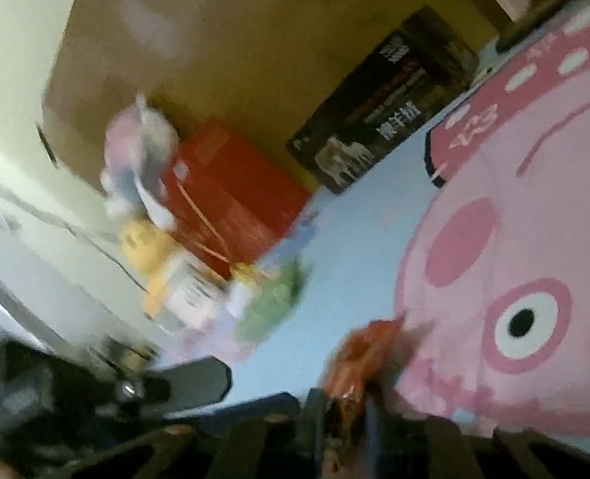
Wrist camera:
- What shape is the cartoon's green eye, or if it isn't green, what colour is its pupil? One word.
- Black
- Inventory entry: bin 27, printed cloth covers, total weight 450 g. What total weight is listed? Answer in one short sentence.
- The listed total weight is 450 g.
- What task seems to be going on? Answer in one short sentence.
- The gripper seems to be picking up or holding a small reddish-orange item over the printed cloth.
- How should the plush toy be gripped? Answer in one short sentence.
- Close the gripper gently on its soft body and lift it slowly.
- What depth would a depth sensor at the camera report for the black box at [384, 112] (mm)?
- Depth: 412 millimeters.
